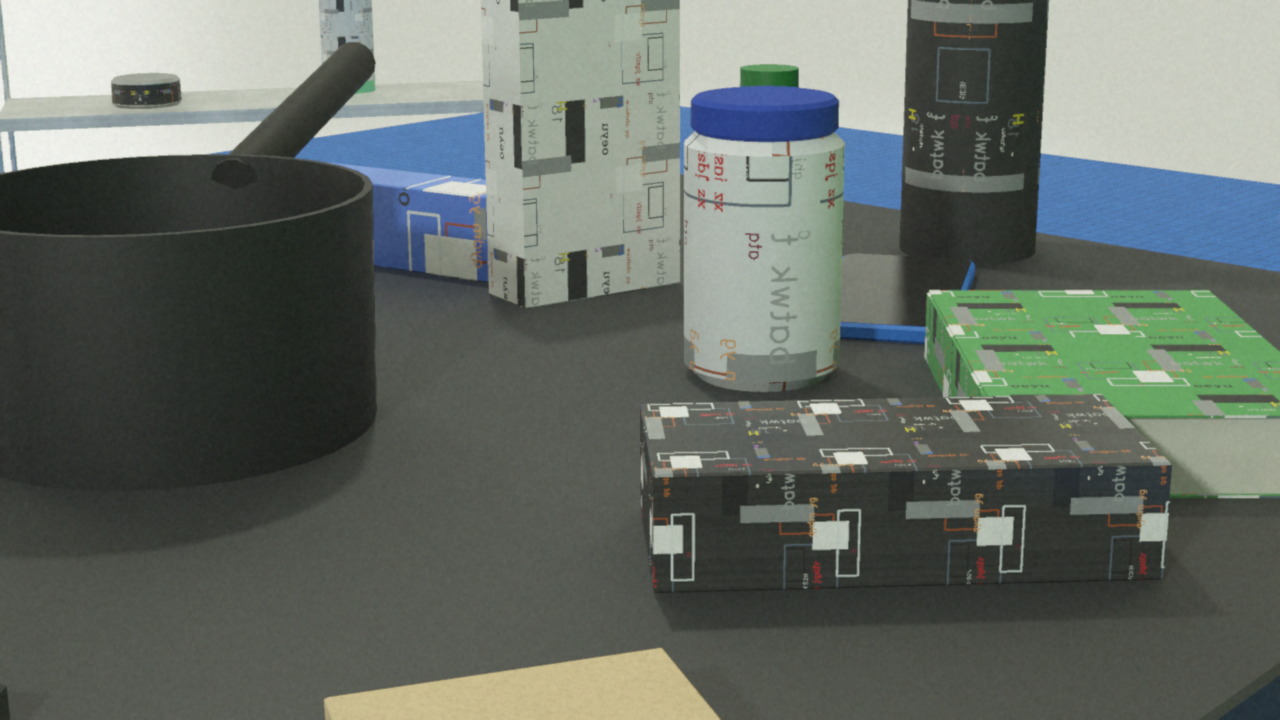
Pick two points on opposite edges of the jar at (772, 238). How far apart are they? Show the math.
Physical span ~ 6.6 cm
Edge pixels: (684, 238), (841, 238)
Apparent span = 841 - 684 = 157 px
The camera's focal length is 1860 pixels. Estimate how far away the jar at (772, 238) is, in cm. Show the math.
Distance = focal length * physical span / apparent span = 1860 * 6.6 / 157 = 78.2 cm
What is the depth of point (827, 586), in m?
0.59
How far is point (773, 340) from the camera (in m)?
0.78
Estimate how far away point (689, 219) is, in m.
0.79
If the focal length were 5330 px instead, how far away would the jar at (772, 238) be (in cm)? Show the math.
Distance = focal length * physical span / apparent span = 5330 * 6.6 / 157 = 224.1 cm
